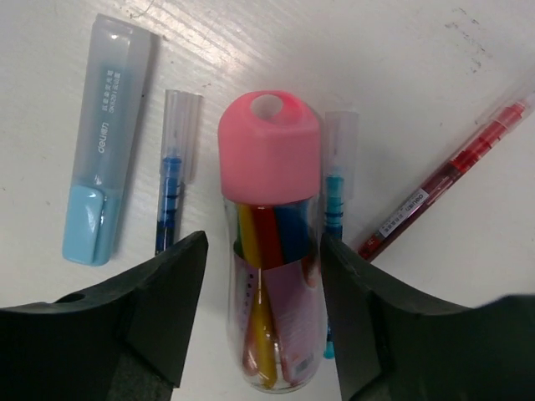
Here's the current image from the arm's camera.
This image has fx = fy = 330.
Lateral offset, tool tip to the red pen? About 115 mm right.
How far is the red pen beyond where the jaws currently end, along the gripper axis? Approx. 48 mm.
